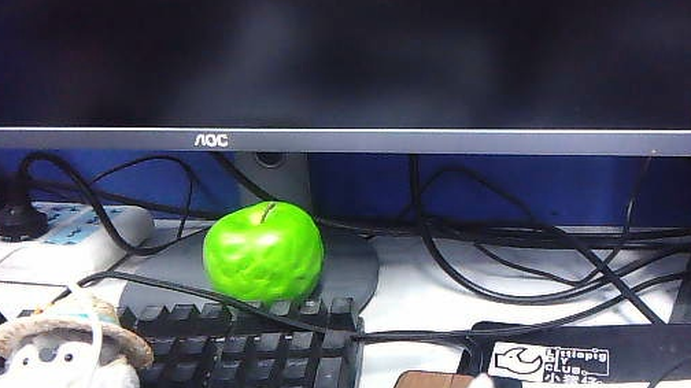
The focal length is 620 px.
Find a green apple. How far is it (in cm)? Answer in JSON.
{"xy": [263, 250], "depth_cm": 40.9}
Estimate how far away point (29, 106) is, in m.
0.438
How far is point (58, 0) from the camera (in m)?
0.410
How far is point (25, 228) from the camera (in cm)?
53.2
